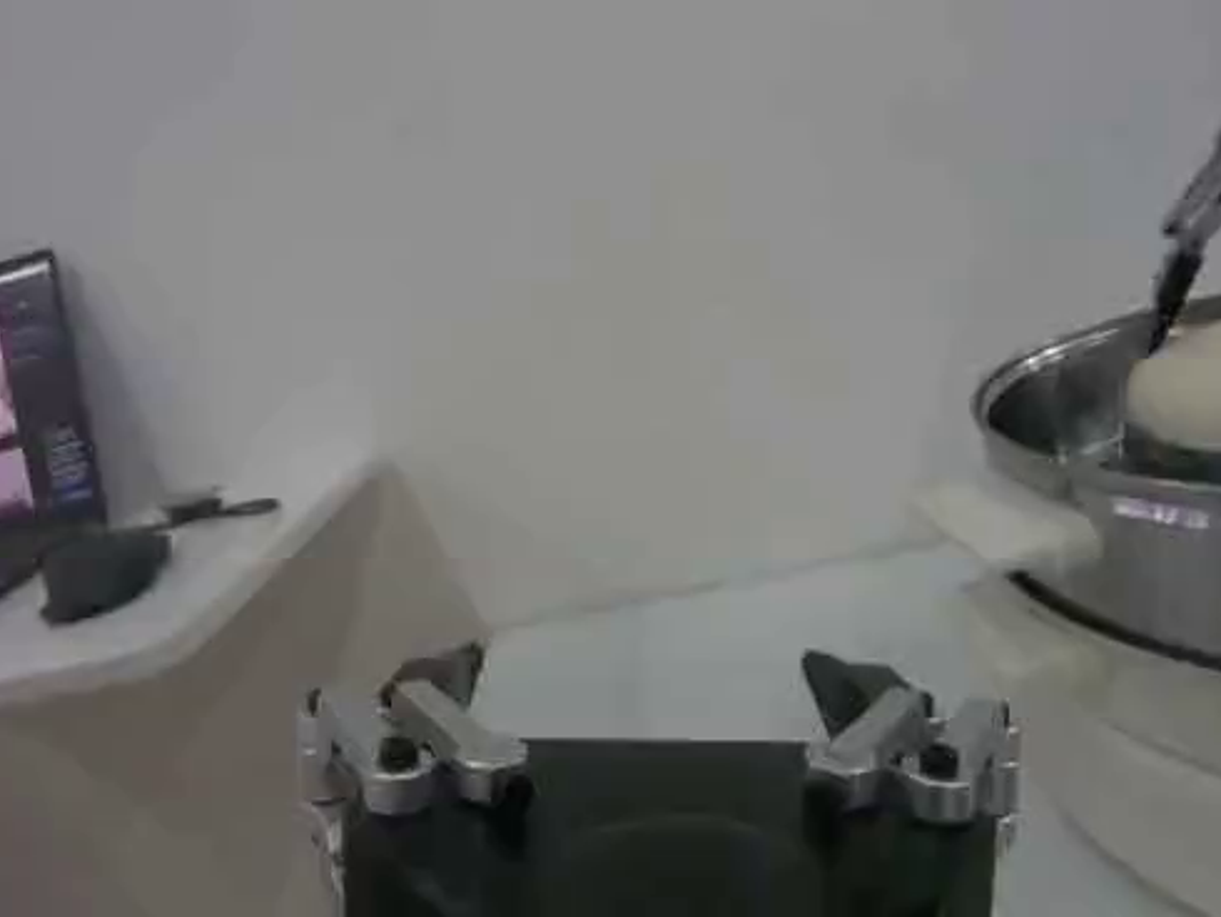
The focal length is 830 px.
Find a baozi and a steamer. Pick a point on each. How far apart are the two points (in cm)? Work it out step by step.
Baozi: pixel (1214, 389), depth ~ 42.4 cm
Steamer: pixel (1209, 539), depth ~ 29.1 cm
Gap across the image ~ 12.0 cm
Depth gap = 42.4 - 29.1 = 13.3 cm
Distance = sqrt(gap across the image**2 + depth gap**2) = sqrt(12.0**2 + 13.3**2) = 17.9 cm
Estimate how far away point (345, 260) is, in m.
0.731
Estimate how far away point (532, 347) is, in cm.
73.6
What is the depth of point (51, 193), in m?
0.738
